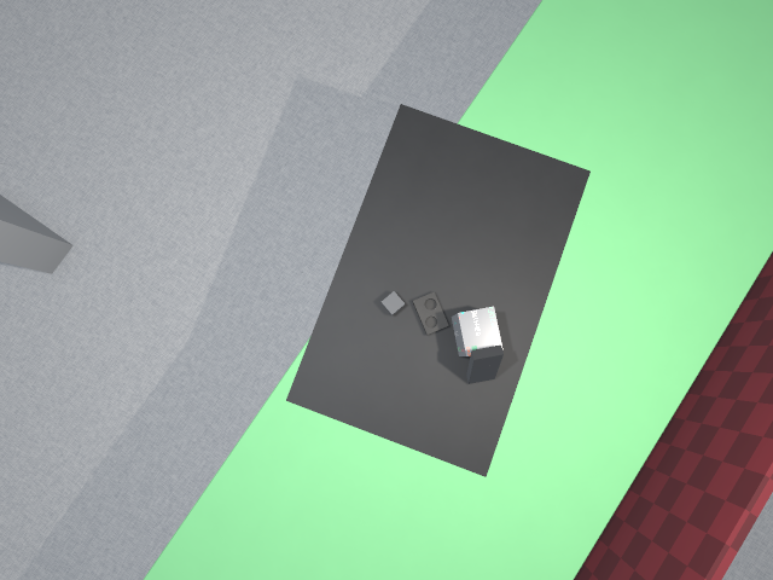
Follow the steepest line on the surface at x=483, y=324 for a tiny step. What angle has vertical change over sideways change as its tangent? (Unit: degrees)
0

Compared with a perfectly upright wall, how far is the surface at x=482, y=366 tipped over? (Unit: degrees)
20

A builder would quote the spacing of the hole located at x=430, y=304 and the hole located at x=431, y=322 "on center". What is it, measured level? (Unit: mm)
34

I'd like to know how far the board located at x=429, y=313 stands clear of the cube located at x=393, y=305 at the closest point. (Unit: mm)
16

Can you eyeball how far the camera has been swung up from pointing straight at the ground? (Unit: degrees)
7

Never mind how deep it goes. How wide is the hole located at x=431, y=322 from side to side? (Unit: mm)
23

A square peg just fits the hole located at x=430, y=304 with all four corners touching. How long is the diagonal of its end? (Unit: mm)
23

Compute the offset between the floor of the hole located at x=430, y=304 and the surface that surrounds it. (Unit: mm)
11

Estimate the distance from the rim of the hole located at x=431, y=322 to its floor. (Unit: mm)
11

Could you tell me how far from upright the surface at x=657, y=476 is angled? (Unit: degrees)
0

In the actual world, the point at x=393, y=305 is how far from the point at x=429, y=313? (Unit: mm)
72

